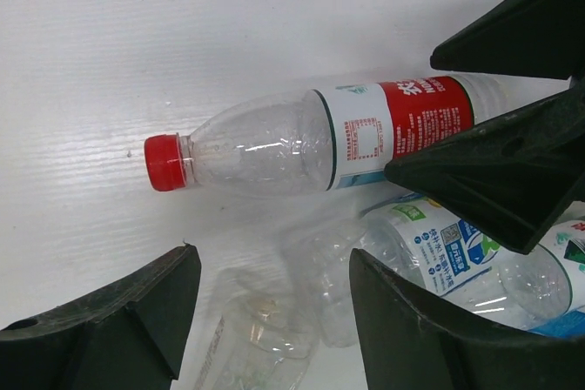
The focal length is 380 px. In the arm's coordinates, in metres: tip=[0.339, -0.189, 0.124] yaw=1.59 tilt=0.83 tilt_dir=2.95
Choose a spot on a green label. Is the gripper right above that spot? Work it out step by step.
Green label: at (406, 209)
Going straight down, the gripper lands at: (242, 223)
Gap right in the picture ≈ 0.097 m
Gap up in the picture ≈ 0.012 m
Picture right, in the arm's axes = (cos(yaw), sin(yaw)) = (cos(1.59), sin(1.59)) = (-0.019, 1.000)
Picture up, in the arm's axes = (-sin(yaw), cos(yaw)) = (-1.000, -0.019)
Move = gap right × picture right + gap up × picture up = 0.097 × (-0.019, 1.000) + 0.012 × (-1.000, -0.019) = (-0.014, 0.097) m
Goal = tip + move = (0.339, -0.189) + (-0.014, 0.097) = (0.325, -0.092) m
Length of the move = √((-0.014)² + 0.097²) = 0.098 m
Lined up (within 0.02 m)? 0.098 ≥ 0.02, so no
